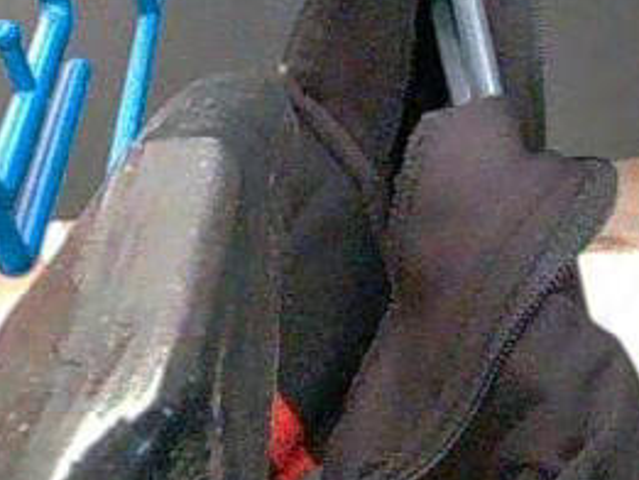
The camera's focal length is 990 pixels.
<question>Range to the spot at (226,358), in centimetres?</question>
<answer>6.4</answer>
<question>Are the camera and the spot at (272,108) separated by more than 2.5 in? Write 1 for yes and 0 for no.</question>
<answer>1</answer>
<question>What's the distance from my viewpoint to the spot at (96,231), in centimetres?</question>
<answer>6.8</answer>
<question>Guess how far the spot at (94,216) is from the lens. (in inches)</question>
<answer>2.8</answer>
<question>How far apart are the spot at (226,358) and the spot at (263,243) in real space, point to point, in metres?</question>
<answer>0.012</answer>
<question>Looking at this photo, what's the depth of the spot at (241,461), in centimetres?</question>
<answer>6.7</answer>
